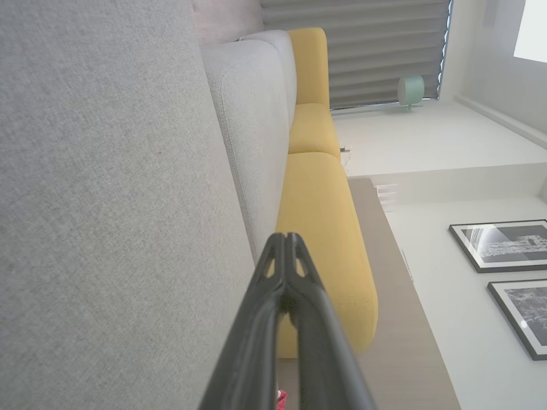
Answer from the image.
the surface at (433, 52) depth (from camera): 3.23 metres
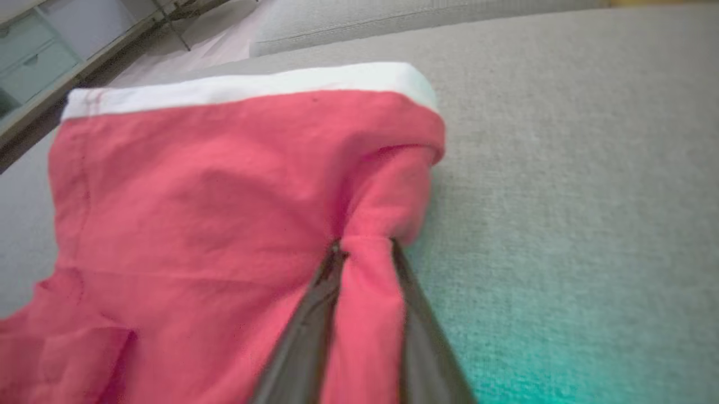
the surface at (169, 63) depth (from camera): 1.69 metres
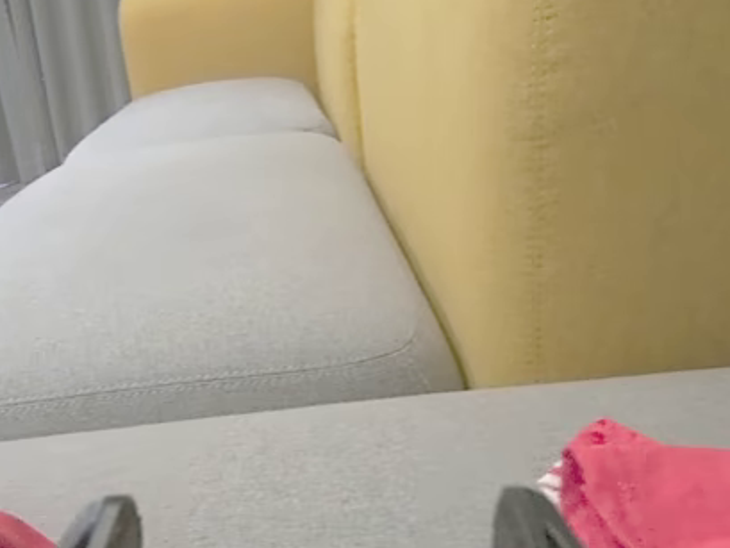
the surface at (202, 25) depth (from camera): 2.87 metres
